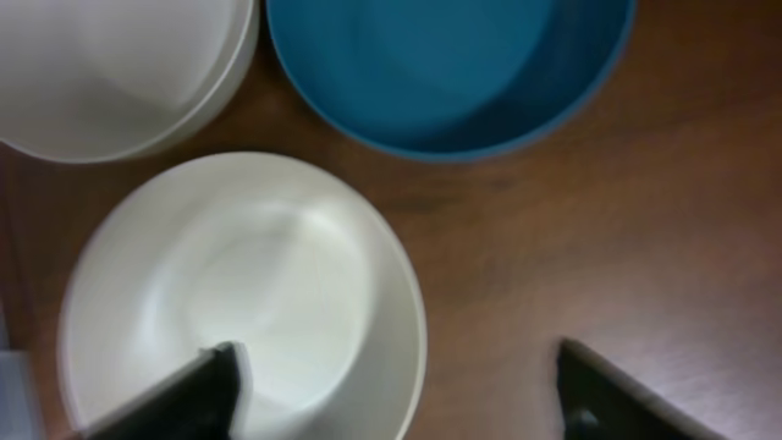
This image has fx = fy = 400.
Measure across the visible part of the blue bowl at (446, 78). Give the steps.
Actual span ≈ 16.8 cm
Opposite edges: (292, 80), (602, 80)
Apparent span = 602 - 292 = 310 px
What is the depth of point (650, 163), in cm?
24.6
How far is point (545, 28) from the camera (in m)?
0.258
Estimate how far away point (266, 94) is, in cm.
27.4
